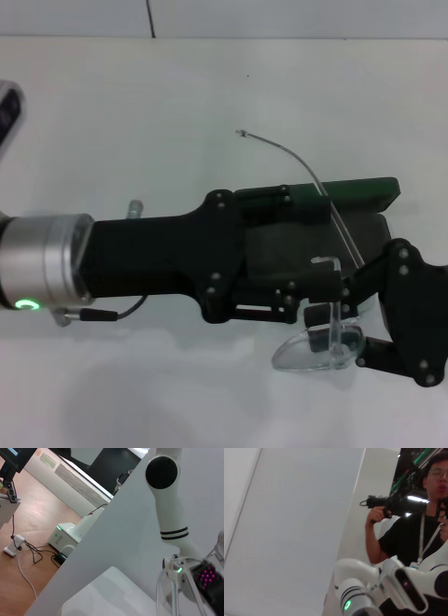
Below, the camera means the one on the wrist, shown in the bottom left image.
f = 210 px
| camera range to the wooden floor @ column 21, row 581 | 1.56 m |
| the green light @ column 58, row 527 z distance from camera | 2.27 m |
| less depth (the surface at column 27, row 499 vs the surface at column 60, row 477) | the surface at column 27, row 499 |
